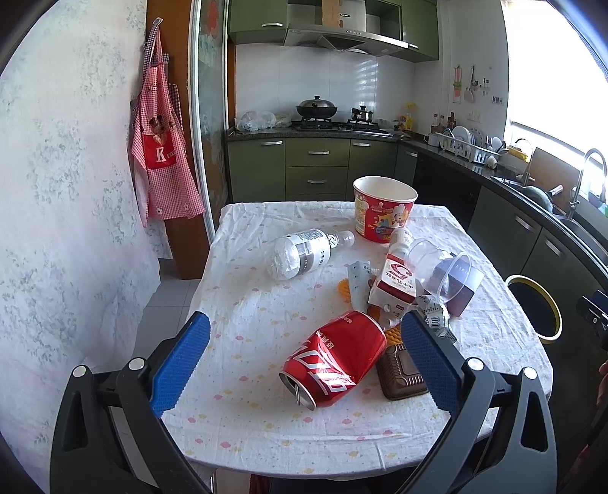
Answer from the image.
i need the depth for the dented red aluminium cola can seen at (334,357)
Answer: Approx. 21.6 cm.
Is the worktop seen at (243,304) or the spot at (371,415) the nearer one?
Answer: The spot at (371,415).
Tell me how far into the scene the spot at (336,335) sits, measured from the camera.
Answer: Approx. 23.3 cm.
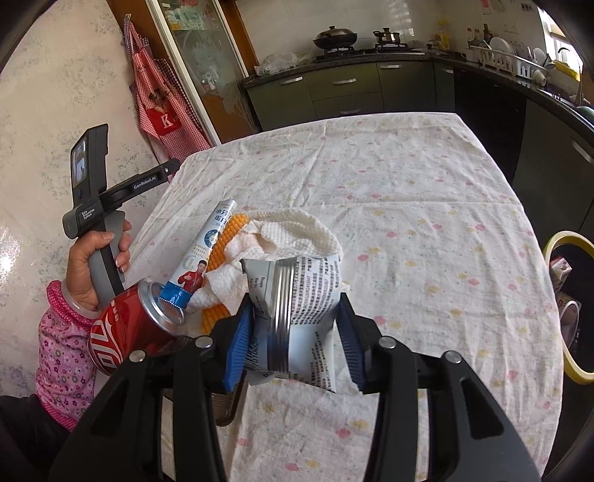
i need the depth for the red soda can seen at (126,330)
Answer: Approx. 15.2 cm.
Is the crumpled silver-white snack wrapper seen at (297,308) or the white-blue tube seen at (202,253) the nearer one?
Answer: The crumpled silver-white snack wrapper.
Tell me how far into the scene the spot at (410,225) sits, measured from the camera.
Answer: Approx. 20.3 cm.
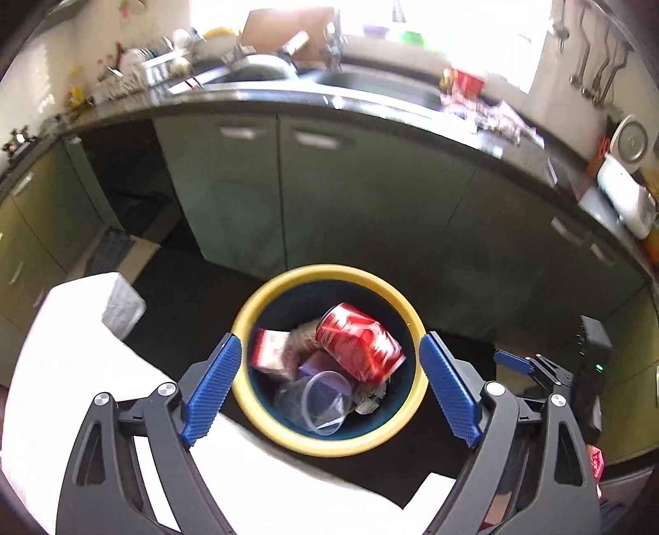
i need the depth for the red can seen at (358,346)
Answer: Approx. 28.4 cm.
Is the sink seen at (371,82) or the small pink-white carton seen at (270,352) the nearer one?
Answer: The small pink-white carton.
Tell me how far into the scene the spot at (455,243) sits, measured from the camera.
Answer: Approx. 56.0 cm.
